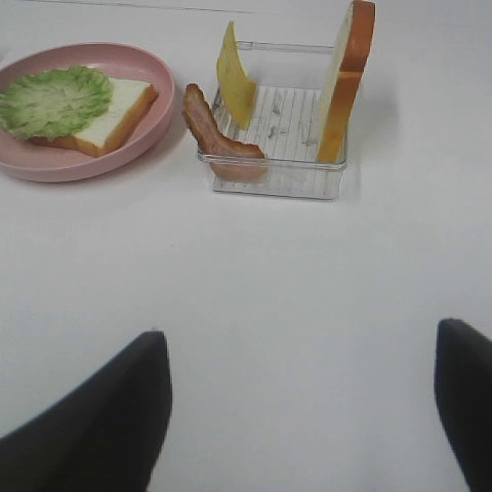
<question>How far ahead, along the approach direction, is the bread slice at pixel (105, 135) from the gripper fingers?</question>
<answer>39.2 cm</answer>
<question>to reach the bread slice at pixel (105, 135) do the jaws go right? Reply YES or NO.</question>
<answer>NO</answer>
